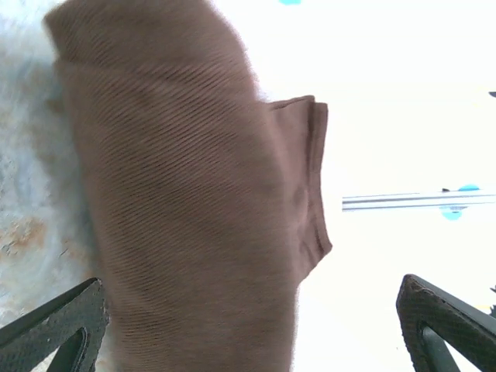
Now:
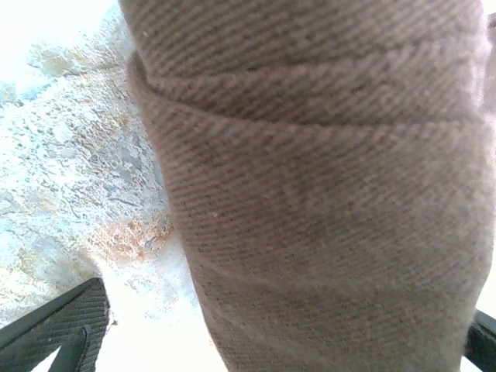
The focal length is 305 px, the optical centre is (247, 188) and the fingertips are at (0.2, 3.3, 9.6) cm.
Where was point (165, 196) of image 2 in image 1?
[27, 205]
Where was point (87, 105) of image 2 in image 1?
out of view
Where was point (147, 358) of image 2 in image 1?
out of view
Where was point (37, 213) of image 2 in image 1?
out of view
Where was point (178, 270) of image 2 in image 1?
[36, 275]
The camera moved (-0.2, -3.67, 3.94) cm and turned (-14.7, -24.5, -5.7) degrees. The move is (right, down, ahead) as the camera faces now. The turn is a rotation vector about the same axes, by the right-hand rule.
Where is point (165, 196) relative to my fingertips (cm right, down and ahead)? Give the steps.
In image 1: (27, 205)
Lens distortion: small
Without the rotation = (27, 205) rotated by (14.7, 24.5, 5.7) degrees = (187, 116)
Parallax in y = 116 − 196 = -80 px
Pixels from centre = 116 − 188 = -72 px
Depth = (focal length × move down − pixels from centre × move ahead) ÷ parallax = (305 × (-3.67) − (-72) × 3.94) ÷ (-80) = (-1119.35 − (-283.68)) ÷ (-80) = -835.67 ÷ (-80) = 10.4 cm
Right of the camera = (x − centre x) × depth ÷ focal length = (165 − 247) × 10.4 ÷ 305 = -2.8 cm
Down from the camera = (y − centre y) × depth ÷ focal length = (196 − 188) × 10.4 ÷ 305 = 0.3 cm
Offset = (right, down, depth) − fingertips = (-2.8, 0.3, 10.4) − (0.2, 3.3, 9.6) = (-3.0, -3.0, 0.8) cm
Would closing now pinch that exact spot? no
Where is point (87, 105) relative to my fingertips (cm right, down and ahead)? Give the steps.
In image 1: out of view, so can't triangulate
Depth by eye ≈ 8.6 cm
Right of the camera = (x − centre x) × depth ÷ focal length = (87 − 247) × 8.6 ÷ 305 = -4.5 cm
Down from the camera = (y − centre y) × depth ÷ focal length = (105 − 188) × 8.6 ÷ 305 = -2.3 cm
Offset = (right, down, depth) − fingertips = (-4.5, -2.3, 8.6) − (0.2, 3.3, 9.6) = (-4.7, -5.6, -1.0) cm
Would closing now pinch that exact spot? no
